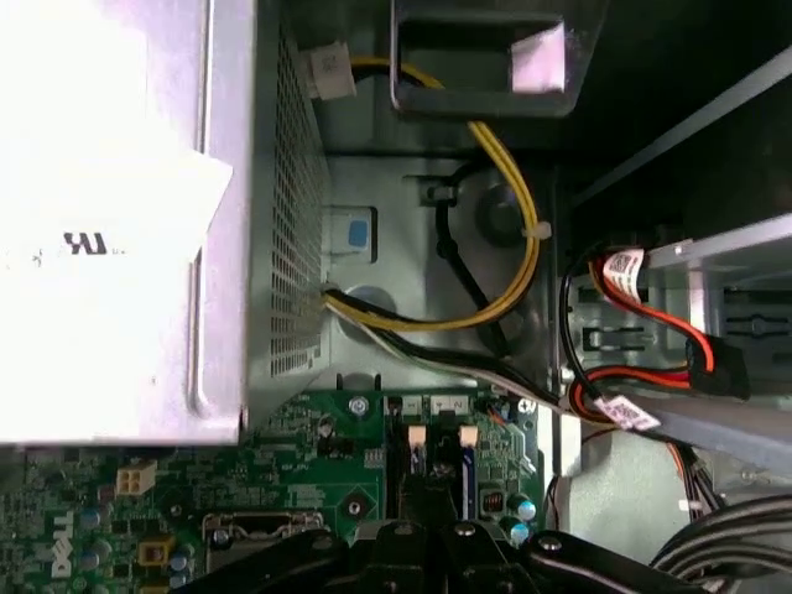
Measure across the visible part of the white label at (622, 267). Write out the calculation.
Actual span ≈ 1.4 cm
Edge pixels: (620, 291), (625, 250)
Span in the image = sqrt((625 - 620)^2 + (291 - 250)^2) = 41 px
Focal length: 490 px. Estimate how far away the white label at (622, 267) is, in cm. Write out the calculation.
Depth = focal length * actual span / span in the image = 490 * 1.4 / 41 = 16.7 cm
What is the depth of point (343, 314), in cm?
20.3
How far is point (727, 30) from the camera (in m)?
0.12
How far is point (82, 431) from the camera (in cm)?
7.1
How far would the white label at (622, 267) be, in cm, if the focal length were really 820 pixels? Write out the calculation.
Depth = focal length * actual span / span in the image = 820 * 1.4 / 41 = 28.0 cm
